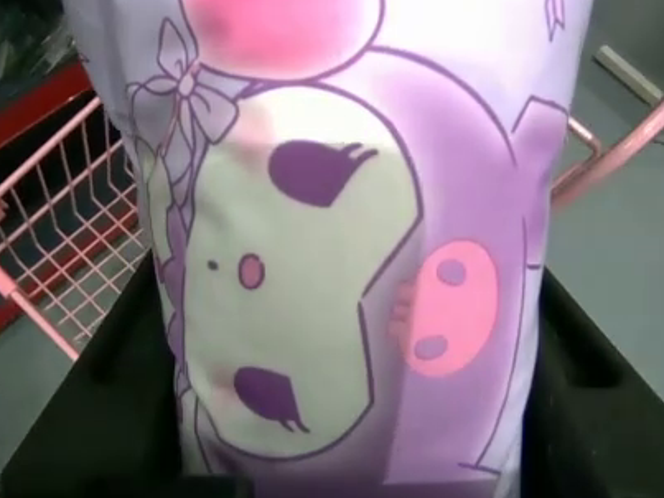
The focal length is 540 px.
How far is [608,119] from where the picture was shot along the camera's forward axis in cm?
164.8

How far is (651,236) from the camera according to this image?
1.45m

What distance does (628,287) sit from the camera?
54.72 inches

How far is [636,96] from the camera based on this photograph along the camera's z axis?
169.8cm

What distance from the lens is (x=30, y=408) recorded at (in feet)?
3.27

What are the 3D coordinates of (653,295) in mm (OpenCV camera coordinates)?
(791, 116, 1399)

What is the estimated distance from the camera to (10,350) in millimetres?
1011

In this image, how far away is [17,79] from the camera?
2.236ft

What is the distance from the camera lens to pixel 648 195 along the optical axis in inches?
58.41

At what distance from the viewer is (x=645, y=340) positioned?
135.7 cm

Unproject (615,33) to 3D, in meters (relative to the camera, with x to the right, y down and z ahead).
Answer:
(0.898, -0.687, 1.778)
